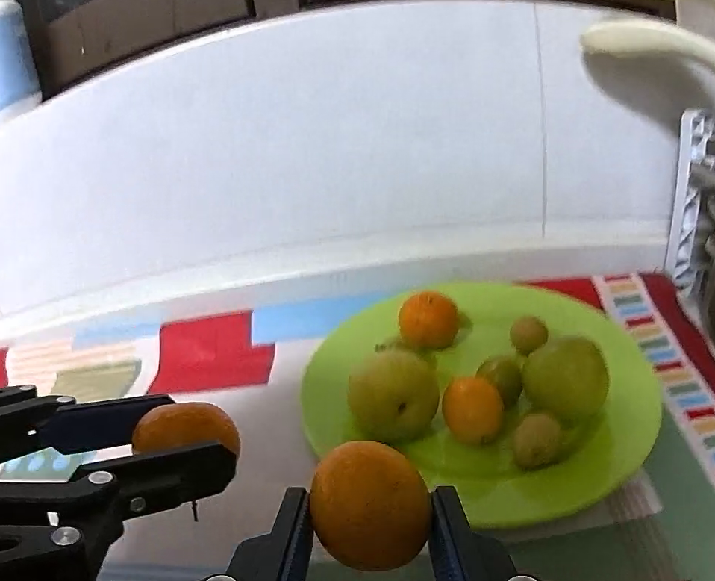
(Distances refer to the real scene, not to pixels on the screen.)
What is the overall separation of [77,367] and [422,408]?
0.333 metres

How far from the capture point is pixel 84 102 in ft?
1.030

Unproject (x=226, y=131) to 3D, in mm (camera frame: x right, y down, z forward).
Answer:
(-101, -127, 335)

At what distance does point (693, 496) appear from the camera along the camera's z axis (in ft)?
0.574

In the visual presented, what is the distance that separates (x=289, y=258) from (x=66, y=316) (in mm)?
238

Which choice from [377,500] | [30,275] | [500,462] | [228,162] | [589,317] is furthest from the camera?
[30,275]

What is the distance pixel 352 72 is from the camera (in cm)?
31.6

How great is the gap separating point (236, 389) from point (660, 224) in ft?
1.299

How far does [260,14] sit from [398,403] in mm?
345

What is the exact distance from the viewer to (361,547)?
0.314 ft

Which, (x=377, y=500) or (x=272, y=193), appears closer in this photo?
(x=377, y=500)

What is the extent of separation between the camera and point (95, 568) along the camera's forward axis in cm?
7.9

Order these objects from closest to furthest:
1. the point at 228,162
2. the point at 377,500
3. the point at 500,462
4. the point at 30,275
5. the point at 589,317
the point at 377,500, the point at 500,462, the point at 589,317, the point at 228,162, the point at 30,275

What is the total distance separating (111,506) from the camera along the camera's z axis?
0.321 feet

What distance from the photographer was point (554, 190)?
0.355 metres

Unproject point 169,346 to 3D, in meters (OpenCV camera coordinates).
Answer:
(-0.160, 0.043, 0.367)

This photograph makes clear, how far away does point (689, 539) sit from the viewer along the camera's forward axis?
154 mm

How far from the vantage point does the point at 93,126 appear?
324 millimetres

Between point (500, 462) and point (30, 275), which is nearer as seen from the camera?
point (500, 462)

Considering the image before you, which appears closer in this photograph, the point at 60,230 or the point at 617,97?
the point at 617,97

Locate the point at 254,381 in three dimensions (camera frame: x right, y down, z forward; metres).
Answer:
(-0.075, 0.065, 0.323)

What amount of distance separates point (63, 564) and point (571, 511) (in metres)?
0.193

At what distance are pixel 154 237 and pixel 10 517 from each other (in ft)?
1.061
